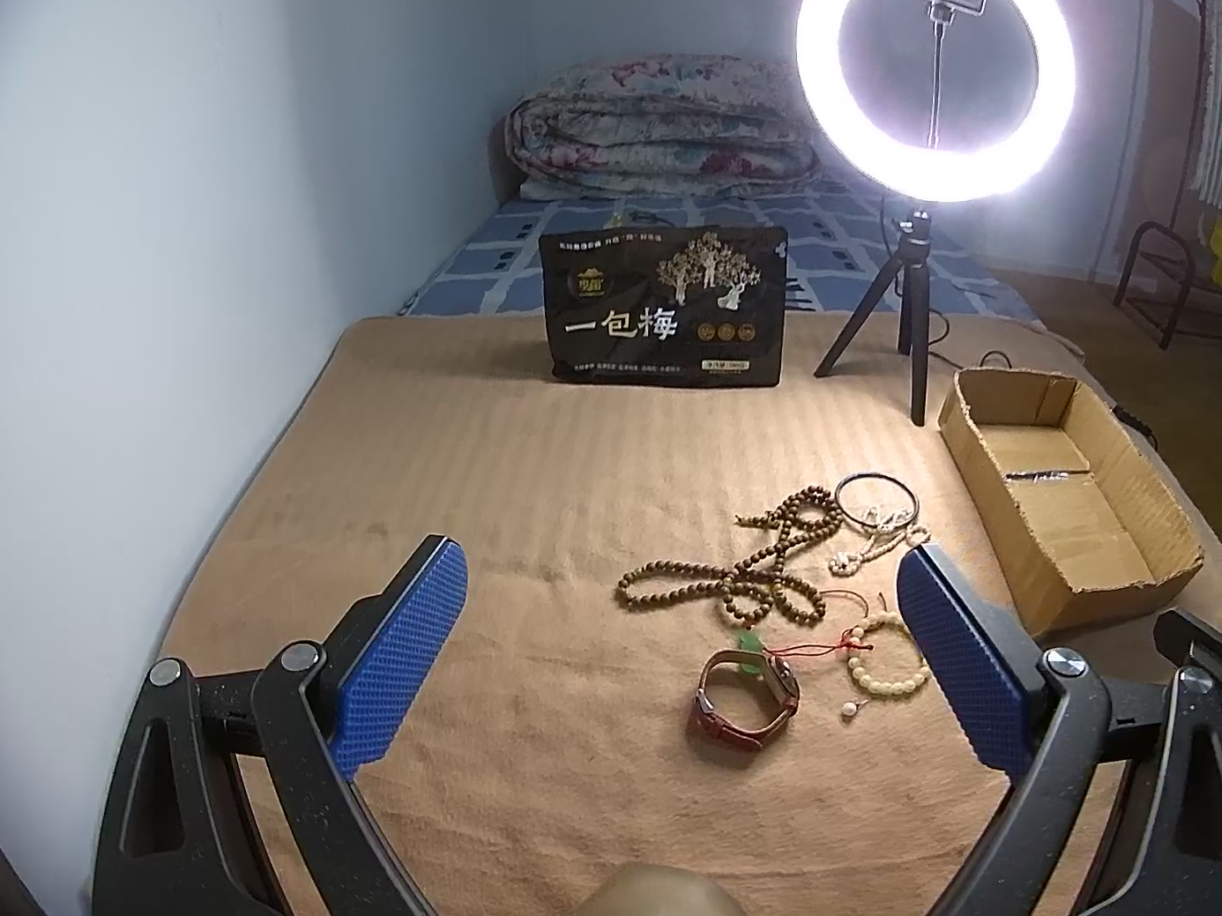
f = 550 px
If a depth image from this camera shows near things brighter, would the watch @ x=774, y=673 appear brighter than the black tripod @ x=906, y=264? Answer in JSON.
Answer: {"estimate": "yes"}
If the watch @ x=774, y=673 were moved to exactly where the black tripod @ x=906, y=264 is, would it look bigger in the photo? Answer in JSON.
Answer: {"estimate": "no"}
